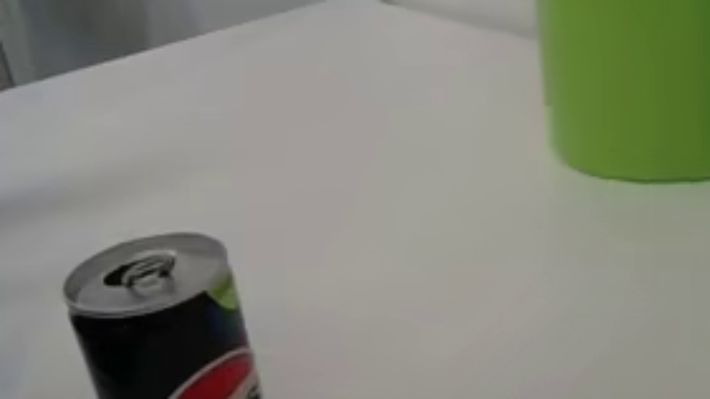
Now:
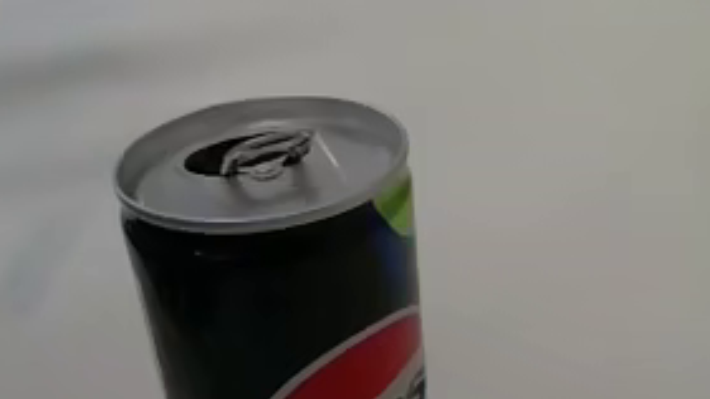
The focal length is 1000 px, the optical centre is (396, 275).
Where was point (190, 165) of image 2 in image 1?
[107, 280]
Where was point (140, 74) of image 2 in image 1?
[74, 206]
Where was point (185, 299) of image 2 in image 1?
[109, 355]
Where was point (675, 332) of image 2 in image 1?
[458, 356]
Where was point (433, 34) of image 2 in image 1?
[305, 151]
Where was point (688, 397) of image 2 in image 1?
[460, 397]
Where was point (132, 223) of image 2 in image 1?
[75, 317]
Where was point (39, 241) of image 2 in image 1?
[9, 343]
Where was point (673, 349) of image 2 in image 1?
[454, 368]
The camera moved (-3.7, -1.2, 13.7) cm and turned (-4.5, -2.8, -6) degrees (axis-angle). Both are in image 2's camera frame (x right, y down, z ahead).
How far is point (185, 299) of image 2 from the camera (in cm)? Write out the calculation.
Match in image 1: (109, 355)
Lens distortion: small
Without the rotation = (109, 355) rotated by (4.5, 2.8, 6) degrees = (159, 248)
Shift in y = 248 - 299 = -51 px
Pixels from centre = 248 - 275 = -27 px
Depth = (focal length · move down - pixels from centre · move ahead) / shift = (1000 · (-1.2) - (-27) · 13.7) / (-51) = (-1200 - (-369.9)) / (-51) = -830.1 / (-51) = 16.3 cm
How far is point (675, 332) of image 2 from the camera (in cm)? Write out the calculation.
Match in image 1: (458, 356)
Lens distortion: small
Without the rotation = (458, 356) rotated by (4.5, 2.8, 6) degrees = (502, 286)
Shift in x = 502 - 675 = -173 px
Pixels from centre = 502 - 396 = 106 px
Depth = (focal length · move right - pixels from centre · move ahead) / shift = (1000 · (-3.7) - 106 · 13.7) / (-173) = (-3700 - 1452.2) / (-173) = -5152.2 / (-173) = 29.8 cm
